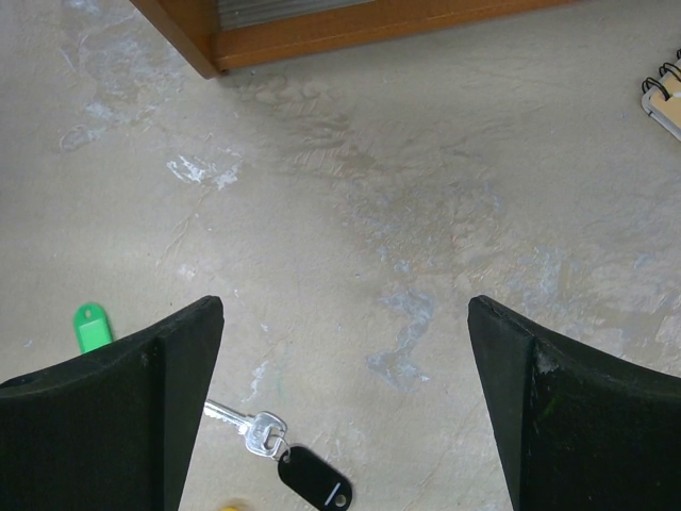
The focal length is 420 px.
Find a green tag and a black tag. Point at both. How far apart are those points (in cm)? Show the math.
Green tag: at (93, 327), depth ≈ 25.8 cm
Black tag: at (312, 477), depth ≈ 24.4 cm
Gap in the image plane ≈ 16.3 cm
Depth gap = 25.8 − 24.4 = 1.4 cm
Straight-line distance = √(gap in the image plane² + depth gap²) = √(16.3² + 1.4²) = 16.4 cm
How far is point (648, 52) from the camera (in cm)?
23.8
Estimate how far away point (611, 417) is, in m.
0.069
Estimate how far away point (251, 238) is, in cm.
25.4
